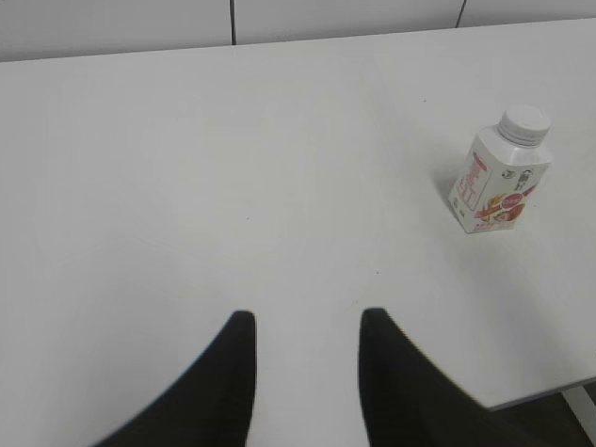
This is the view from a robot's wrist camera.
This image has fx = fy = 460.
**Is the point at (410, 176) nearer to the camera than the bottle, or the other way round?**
The bottle, by the look of it.

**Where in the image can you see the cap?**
(523, 125)

